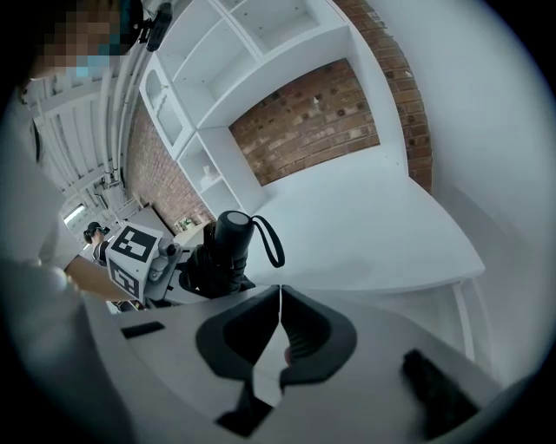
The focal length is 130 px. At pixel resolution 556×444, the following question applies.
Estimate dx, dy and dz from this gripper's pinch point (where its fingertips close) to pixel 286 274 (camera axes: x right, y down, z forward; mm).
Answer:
(22, 73, 175)

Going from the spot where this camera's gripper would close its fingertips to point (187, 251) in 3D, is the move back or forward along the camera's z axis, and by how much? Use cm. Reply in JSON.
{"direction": "forward", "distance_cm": 9.1}

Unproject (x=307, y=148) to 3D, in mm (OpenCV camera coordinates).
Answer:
(161, -402, 686)

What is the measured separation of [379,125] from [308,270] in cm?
62.2

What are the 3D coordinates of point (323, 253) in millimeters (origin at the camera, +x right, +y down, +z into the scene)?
(98, 78, 280)

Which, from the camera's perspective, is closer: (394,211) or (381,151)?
(394,211)

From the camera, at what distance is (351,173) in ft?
1.815

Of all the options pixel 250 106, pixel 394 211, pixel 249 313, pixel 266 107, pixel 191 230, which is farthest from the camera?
pixel 191 230

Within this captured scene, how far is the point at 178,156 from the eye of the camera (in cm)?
62.4

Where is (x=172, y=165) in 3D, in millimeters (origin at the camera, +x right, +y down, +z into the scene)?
(-1178, -592, 1142)

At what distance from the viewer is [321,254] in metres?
0.282

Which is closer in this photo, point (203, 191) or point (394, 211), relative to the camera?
point (394, 211)

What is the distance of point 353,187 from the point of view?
1.465ft

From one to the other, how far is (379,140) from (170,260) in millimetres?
901

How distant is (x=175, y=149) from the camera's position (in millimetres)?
582

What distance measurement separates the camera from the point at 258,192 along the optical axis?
795 millimetres

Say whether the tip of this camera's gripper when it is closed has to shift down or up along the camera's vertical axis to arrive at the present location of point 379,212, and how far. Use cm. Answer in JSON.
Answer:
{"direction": "up", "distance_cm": 7.1}

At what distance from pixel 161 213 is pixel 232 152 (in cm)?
230.9

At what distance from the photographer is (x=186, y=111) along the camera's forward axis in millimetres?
443

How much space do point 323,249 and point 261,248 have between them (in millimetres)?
201

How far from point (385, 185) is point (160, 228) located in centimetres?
304.4

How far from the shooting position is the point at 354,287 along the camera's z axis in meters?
0.185

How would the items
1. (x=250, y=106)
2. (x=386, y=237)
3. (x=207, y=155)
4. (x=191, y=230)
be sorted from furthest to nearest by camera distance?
(x=191, y=230) > (x=207, y=155) > (x=250, y=106) > (x=386, y=237)

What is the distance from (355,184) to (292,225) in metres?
0.296

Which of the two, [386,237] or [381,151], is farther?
[381,151]

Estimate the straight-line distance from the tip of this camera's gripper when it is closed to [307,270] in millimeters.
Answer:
179

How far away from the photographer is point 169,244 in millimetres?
160
